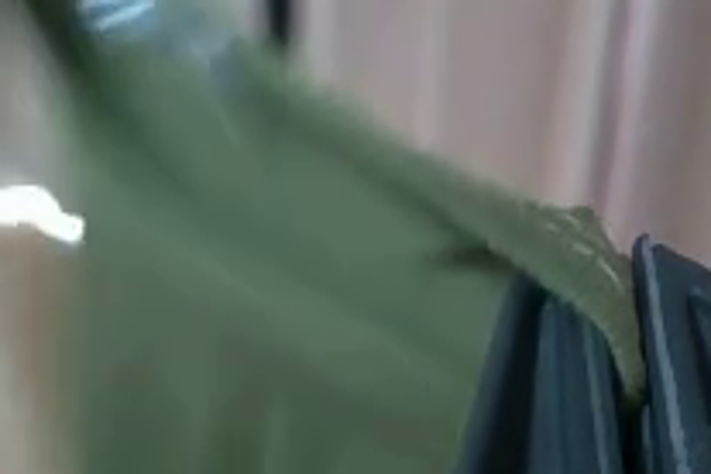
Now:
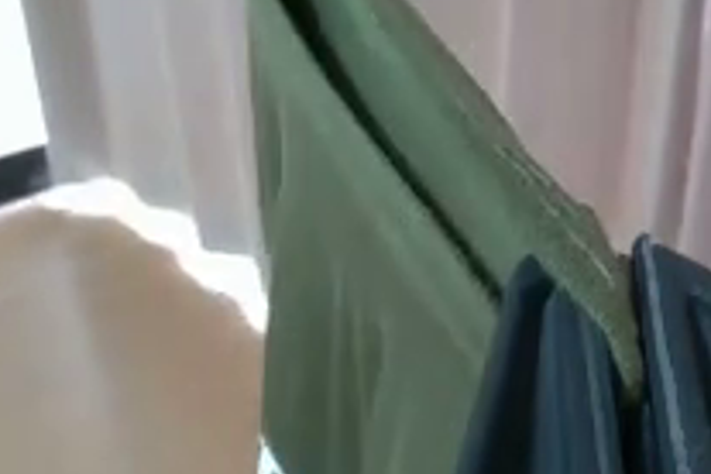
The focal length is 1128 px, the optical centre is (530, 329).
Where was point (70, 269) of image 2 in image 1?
out of view
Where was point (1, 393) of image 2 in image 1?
out of view
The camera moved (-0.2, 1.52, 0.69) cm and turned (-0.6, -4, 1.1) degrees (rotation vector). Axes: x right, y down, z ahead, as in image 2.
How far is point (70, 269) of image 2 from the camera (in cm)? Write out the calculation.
Match in image 1: out of view, so can't triangulate
Depth by eye ~ 168.4 cm
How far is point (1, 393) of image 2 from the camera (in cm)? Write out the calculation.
Match in image 1: out of view, so can't triangulate
Depth by eye ~ 147.2 cm
